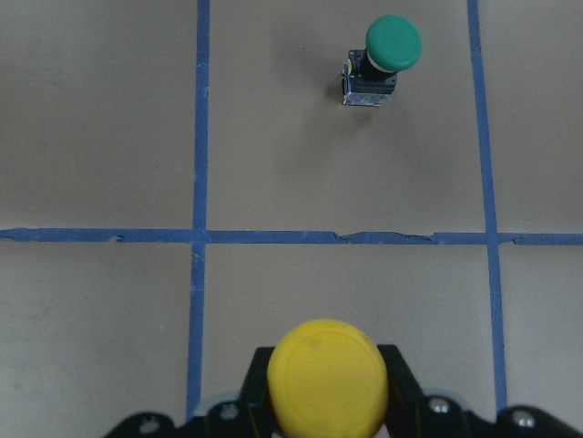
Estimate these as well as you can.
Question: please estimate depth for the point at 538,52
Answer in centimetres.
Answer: approx. 37.7 centimetres

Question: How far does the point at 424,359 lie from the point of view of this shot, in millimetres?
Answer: approx. 330 millimetres

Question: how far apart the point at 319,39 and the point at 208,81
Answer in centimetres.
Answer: approx. 9.9 centimetres

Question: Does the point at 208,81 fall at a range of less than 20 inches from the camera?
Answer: yes

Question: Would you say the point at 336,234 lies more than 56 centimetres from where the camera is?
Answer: no

